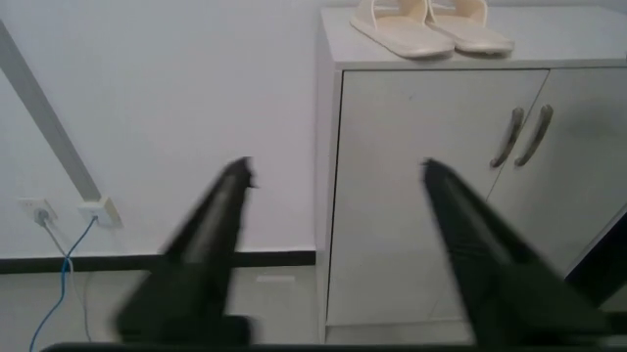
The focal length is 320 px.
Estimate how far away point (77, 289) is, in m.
0.805
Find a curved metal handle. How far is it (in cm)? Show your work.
Location: (514, 127)
Edges: (496, 166), (522, 108)
Size in pixels = √((522 − 496)² + (166 − 108)²) = 64 px
Physical size ≈ 7.4 cm
Depth = focal length × physical size ÷ size in pixels = 320 × 7.4 ÷ 64 = 37.0 cm
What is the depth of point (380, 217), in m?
0.446
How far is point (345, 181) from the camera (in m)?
0.396
